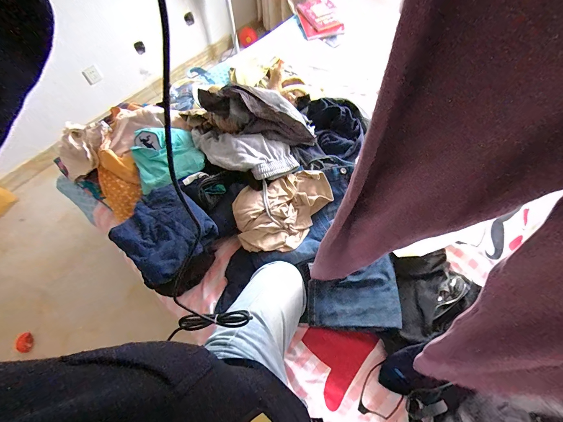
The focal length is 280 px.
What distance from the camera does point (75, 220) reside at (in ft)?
5.05

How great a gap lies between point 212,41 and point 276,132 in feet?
6.25

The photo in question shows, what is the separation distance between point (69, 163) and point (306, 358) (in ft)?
3.06

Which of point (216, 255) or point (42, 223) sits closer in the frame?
point (216, 255)

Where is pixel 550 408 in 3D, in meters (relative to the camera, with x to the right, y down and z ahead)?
(0.521, 0.383, 0.536)

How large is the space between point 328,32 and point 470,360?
1.58m

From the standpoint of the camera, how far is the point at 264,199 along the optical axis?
81.0 centimetres

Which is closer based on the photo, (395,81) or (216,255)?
(395,81)

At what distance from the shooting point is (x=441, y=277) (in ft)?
2.43

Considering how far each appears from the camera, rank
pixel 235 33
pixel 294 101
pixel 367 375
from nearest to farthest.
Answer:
pixel 367 375 → pixel 294 101 → pixel 235 33

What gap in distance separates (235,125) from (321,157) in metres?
0.31

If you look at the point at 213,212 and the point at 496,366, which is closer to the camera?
the point at 496,366

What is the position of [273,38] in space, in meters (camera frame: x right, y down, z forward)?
(-0.040, -0.897, 1.436)

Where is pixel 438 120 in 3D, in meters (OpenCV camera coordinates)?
(0.133, -0.077, 0.235)

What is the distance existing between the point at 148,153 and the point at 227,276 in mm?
455

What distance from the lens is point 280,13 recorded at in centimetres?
223.0

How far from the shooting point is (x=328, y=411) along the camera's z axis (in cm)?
66.5

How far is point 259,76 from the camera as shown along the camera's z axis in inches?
49.24

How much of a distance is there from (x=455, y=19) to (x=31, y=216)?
205.5cm

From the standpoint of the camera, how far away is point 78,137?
2.910 ft

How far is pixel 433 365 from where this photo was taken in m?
0.54

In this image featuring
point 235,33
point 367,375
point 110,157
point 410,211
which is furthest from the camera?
point 235,33

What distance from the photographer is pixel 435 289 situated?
73.6cm
